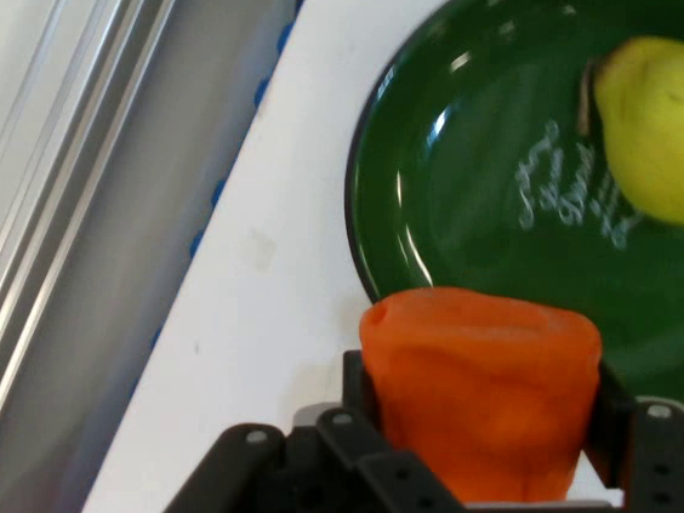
Depth of the surface at (215,117) minus depth of the surface at (337,421)? Answer in a sentence.
Compared with the surface at (337,421), the surface at (215,117) is farther from the lens by 0.657 m.
Let me check the distance from the surface at (148,250) to the surface at (337,421). Answer in a sentence.
Between the surface at (148,250) and the surface at (337,421), the distance is 0.680 m.
How far is the surface at (466,454) from me, looking through this camera? Answer in a sentence.
The surface at (466,454) appears at a camera distance of 0.161 m.
Please give distance of the surface at (466,454) from the surface at (66,376). Answer in a sentence.
Measured point to point, the surface at (466,454) and the surface at (66,376) are 0.668 m apart.
is the surface at (148,250) further away than 0.4 m from cam
(Y/N)
Y
